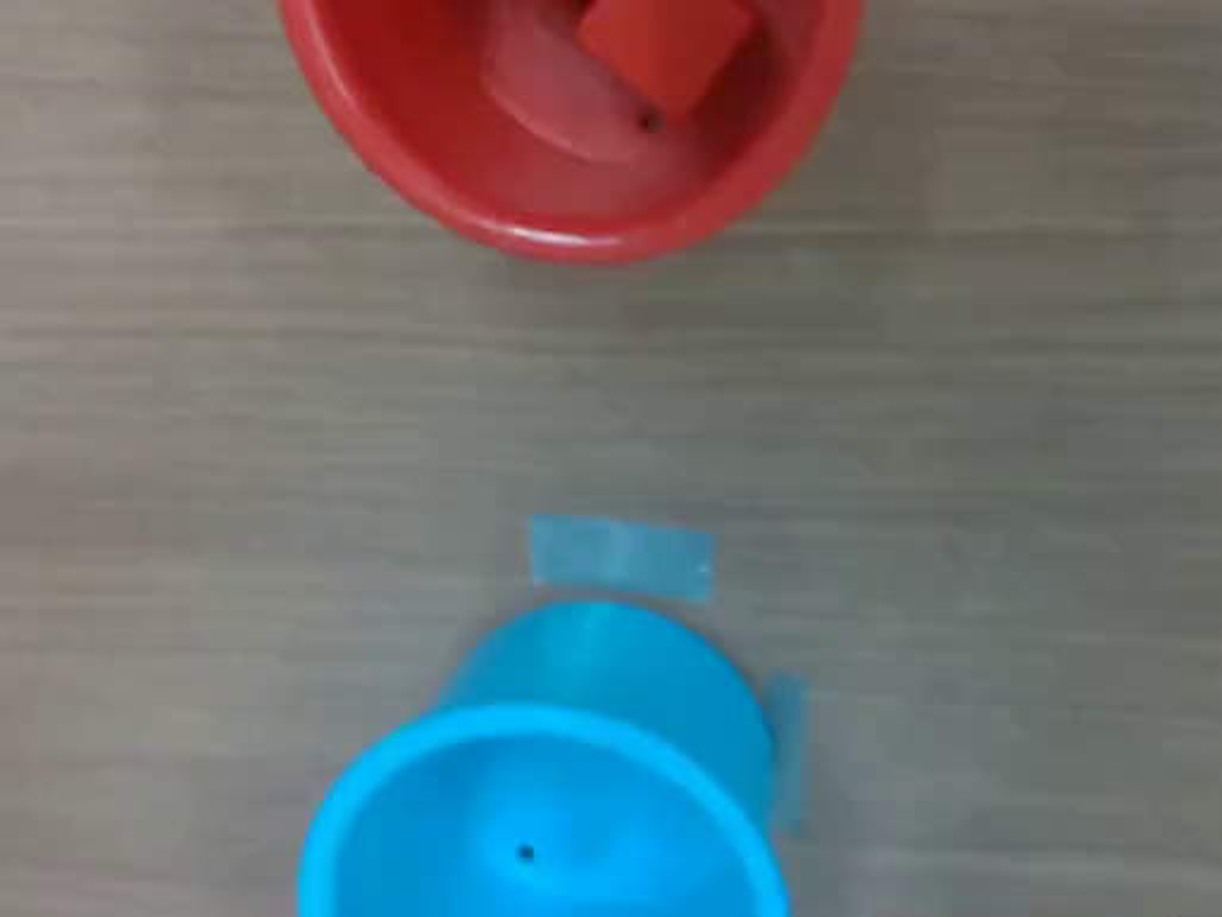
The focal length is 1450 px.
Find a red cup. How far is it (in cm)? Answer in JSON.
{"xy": [479, 86], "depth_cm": 30.2}
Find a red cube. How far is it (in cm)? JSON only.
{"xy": [663, 25], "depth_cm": 27.3}
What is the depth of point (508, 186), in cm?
26.4
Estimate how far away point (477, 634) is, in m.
0.357
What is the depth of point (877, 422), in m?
0.331
